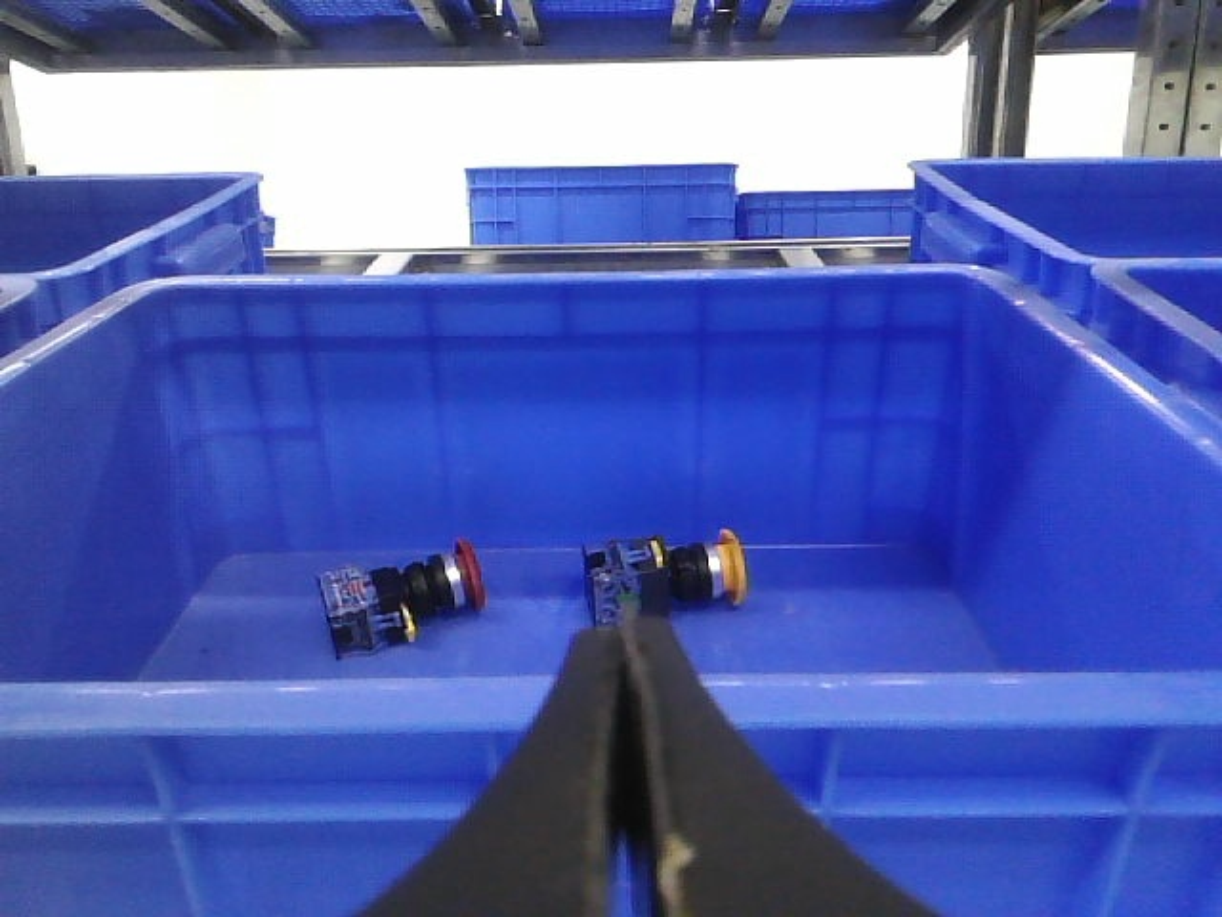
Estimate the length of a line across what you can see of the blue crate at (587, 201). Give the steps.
True span: about 42.3 cm
Opposite edges: (471, 207), (734, 202)
Apparent span = sqrt((734 - 471)^2 + (207 - 202)^2) = 263 px
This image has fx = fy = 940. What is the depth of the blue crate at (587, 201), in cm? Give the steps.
Distance = focal length * true span / apparent span = 940 * 42.3 / 263 = 151.2 cm
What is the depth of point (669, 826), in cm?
7.2
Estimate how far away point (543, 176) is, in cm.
149.8
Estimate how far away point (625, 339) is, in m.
0.481
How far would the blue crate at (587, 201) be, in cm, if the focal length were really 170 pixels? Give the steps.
Distance = focal length * true span / apparent span = 170 * 42.3 / 263 = 27.3 cm
